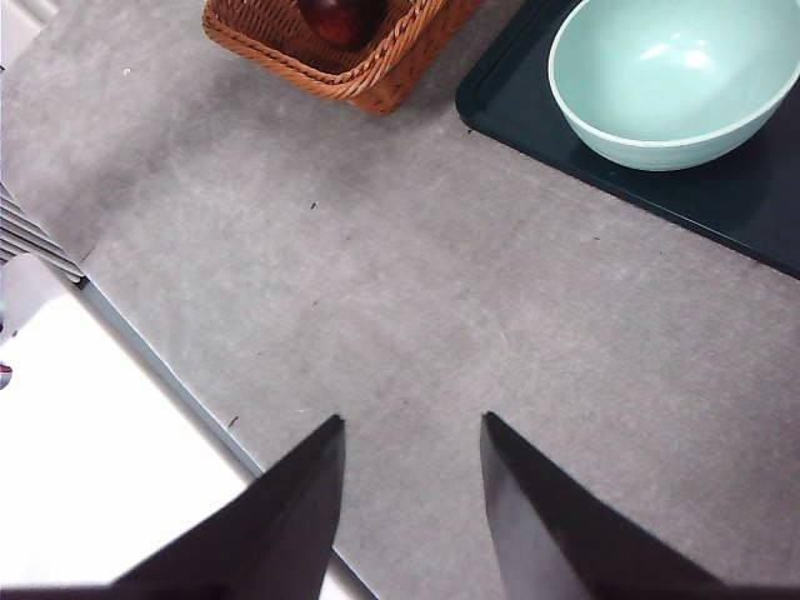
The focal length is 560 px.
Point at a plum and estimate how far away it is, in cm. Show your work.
Position in the image: (340, 19)
Edges: (308, 26), (379, 26)
Size in the image = 379 - 308 = 71 px
True size ≈ 5.4 cm
Distance = focal length × true size / size in the image = 560 × 5.4 / 71 = 42.6 cm
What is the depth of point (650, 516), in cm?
26.1
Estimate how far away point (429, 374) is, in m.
0.32
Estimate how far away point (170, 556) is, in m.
0.07
